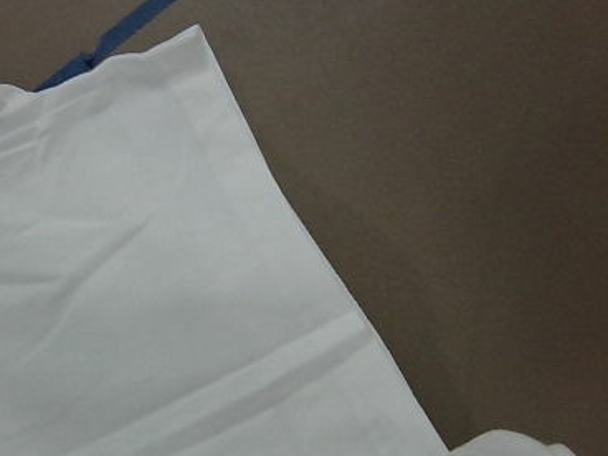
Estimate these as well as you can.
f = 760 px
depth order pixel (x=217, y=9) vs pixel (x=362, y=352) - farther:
pixel (x=217, y=9)
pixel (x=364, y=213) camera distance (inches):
12.8
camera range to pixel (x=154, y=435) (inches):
11.9
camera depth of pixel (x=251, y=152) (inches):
13.2
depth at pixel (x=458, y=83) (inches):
13.2
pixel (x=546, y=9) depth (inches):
13.4
